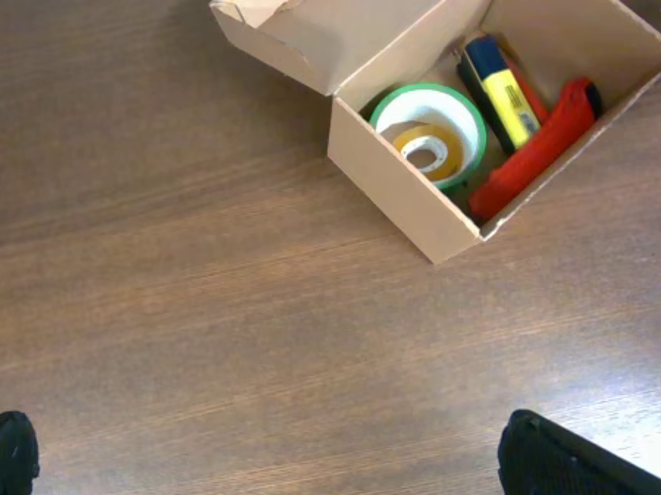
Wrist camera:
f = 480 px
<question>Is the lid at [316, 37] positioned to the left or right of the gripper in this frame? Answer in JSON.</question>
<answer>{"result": "right"}</answer>
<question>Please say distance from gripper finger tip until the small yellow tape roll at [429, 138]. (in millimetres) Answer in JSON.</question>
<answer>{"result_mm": 363}</answer>
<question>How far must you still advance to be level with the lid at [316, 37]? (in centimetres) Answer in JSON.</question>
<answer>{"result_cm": 30.8}</answer>
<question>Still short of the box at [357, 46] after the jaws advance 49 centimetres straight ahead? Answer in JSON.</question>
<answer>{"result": false}</answer>
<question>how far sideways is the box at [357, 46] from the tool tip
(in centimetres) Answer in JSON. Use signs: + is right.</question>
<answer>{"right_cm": 5.8}</answer>
